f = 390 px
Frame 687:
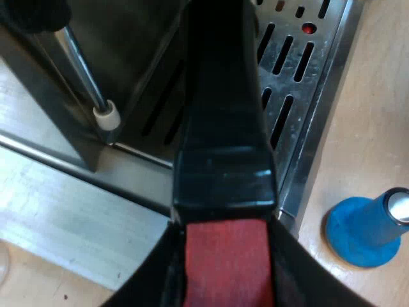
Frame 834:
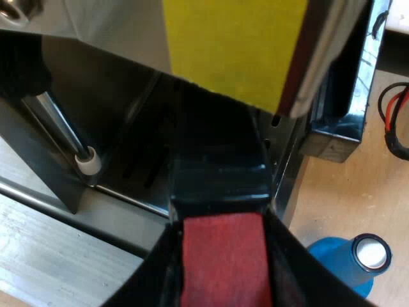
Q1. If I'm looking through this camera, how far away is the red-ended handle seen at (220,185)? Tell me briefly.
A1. I'd say 9.2 centimetres.

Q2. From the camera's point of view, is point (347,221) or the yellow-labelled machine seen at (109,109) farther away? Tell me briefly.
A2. It would be point (347,221).

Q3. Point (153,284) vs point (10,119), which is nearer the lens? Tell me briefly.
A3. It's point (153,284).

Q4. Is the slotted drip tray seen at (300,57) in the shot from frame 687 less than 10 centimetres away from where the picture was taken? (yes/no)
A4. No

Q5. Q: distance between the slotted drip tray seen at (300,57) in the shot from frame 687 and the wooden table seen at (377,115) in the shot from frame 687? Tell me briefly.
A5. They're about 9.6 centimetres apart.

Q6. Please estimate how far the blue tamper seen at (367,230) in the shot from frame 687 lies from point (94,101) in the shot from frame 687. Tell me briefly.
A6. My estimate is 18.1 centimetres.

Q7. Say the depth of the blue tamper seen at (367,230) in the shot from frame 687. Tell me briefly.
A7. 24.5 centimetres, roughly.

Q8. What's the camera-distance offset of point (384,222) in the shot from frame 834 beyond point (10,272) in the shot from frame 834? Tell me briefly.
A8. Roughly 8.1 centimetres farther from the camera.

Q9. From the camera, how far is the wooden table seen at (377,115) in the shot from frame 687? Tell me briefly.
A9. Roughly 32.7 centimetres from the viewpoint.

